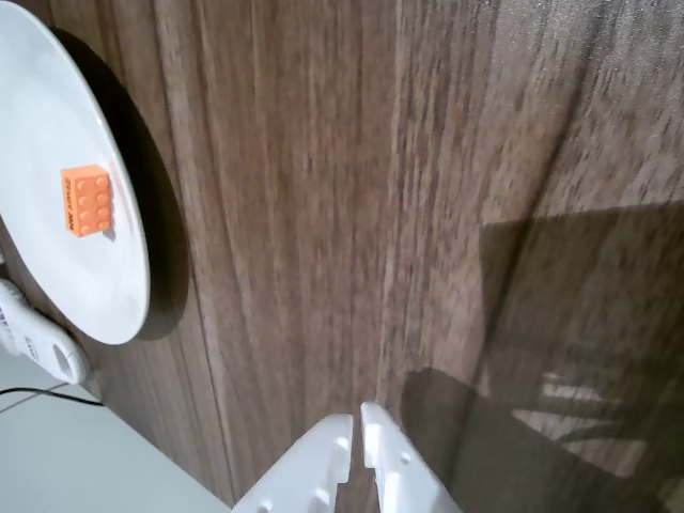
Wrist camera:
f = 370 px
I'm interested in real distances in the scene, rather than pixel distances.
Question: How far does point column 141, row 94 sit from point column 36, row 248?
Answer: The direct distance between point column 36, row 248 and point column 141, row 94 works out to 18.6 cm.

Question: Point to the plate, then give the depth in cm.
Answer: column 55, row 118, 21.6 cm

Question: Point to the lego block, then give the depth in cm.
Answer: column 86, row 201, 19.2 cm

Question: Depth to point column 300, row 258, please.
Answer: The depth of point column 300, row 258 is 15.2 cm.

